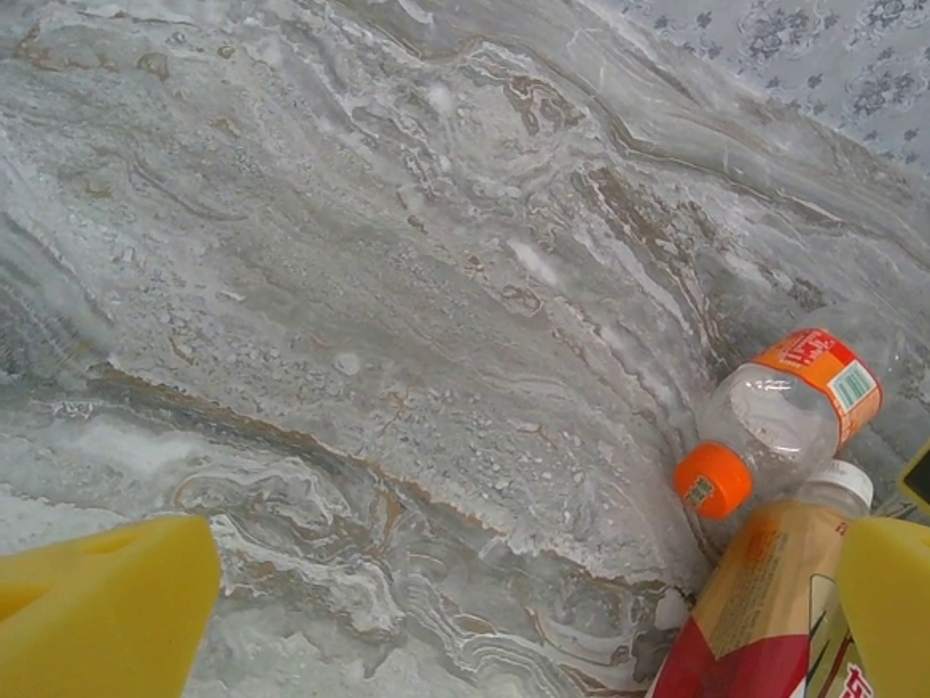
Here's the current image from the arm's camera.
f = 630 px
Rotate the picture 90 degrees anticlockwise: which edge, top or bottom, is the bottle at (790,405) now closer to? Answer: top
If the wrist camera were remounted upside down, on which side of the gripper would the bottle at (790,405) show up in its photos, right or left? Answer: left
